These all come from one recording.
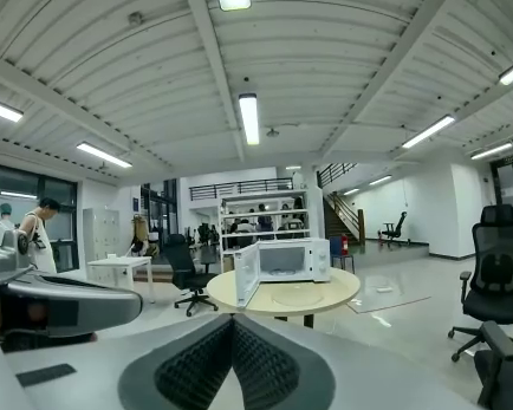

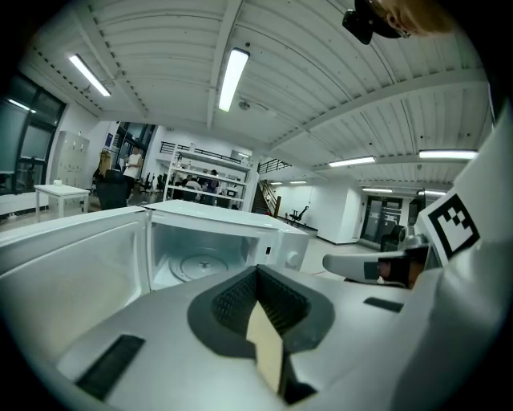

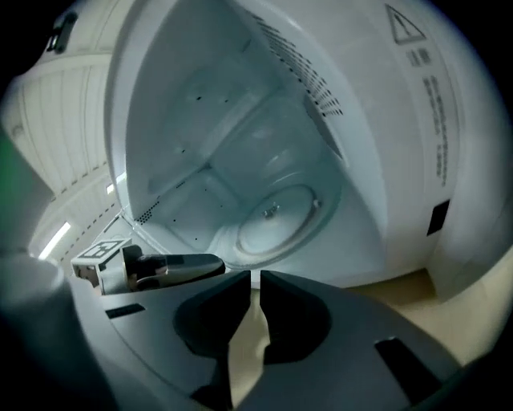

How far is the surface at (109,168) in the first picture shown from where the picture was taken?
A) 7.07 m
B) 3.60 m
B

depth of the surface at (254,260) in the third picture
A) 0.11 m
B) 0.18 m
B

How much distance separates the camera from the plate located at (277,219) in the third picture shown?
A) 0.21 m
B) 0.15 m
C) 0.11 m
A

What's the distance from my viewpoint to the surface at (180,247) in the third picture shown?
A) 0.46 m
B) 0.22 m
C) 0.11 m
B

